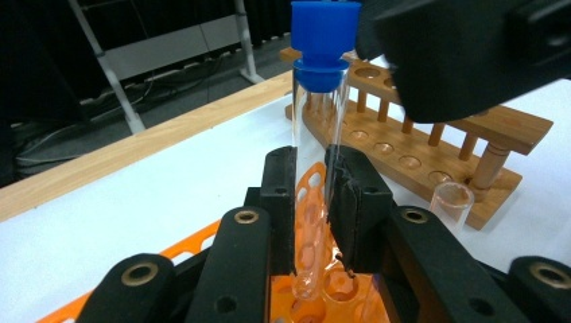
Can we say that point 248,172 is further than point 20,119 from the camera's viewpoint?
No

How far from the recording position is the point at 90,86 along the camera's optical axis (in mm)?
1792

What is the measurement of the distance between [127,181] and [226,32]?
5.102ft

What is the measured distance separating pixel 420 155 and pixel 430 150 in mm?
13

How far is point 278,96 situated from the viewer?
0.455 meters

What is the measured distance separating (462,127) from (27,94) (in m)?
1.813

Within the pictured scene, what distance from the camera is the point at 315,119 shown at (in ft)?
0.221

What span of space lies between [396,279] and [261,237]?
0.036 m

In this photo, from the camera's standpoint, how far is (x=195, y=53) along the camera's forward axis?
5.293 ft

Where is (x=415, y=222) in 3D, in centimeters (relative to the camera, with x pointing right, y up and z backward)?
(3.1, -1.5, -6.9)

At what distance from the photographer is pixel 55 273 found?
231 mm

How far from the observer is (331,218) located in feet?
0.297

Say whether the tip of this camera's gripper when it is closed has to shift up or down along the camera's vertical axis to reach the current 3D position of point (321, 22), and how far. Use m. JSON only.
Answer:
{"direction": "up", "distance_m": 0.033}

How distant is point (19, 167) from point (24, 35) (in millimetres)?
636

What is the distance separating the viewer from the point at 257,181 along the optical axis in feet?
0.950

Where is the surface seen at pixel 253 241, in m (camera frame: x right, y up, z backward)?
(-0.007, -0.017, -0.062)

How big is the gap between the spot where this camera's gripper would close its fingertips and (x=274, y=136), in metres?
0.235

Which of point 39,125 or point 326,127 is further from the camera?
point 39,125

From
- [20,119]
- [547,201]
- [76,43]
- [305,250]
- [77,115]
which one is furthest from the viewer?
[76,43]

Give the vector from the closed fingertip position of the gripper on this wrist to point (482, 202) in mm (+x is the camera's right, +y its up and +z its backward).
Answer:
(145, -25, -114)

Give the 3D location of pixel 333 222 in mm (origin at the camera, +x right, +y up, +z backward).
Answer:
(15, -19, -90)

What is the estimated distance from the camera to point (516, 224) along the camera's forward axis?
0.226 metres

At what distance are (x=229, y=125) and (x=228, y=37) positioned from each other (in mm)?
1493

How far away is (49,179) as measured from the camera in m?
0.353

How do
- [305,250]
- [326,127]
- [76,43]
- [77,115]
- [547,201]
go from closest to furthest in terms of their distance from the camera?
[326,127] < [305,250] < [547,201] < [77,115] < [76,43]

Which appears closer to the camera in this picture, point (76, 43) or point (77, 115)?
point (77, 115)

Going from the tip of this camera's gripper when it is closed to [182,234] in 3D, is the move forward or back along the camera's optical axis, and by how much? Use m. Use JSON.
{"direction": "forward", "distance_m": 0.137}
